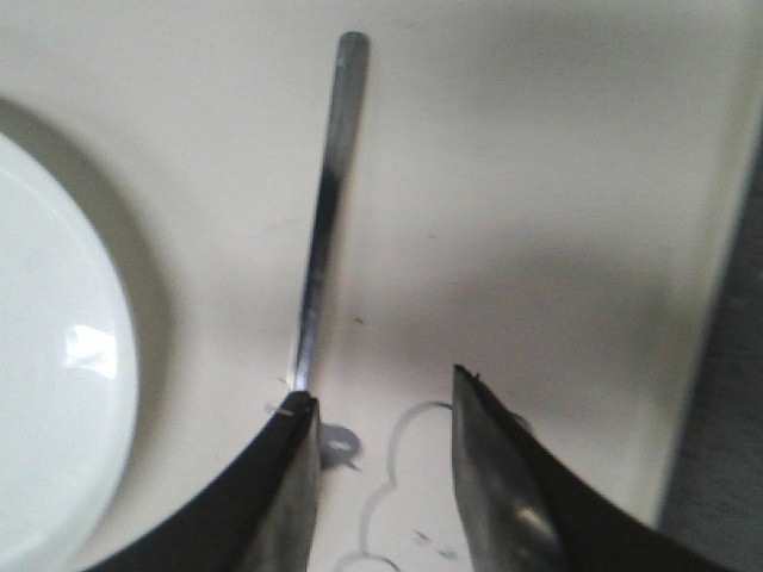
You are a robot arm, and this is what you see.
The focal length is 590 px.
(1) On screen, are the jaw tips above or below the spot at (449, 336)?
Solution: Below
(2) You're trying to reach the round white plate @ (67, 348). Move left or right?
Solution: Left
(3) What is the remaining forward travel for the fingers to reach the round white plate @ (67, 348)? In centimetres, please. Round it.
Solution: ~7 centimetres
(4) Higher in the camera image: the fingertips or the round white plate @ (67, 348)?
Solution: The round white plate @ (67, 348)
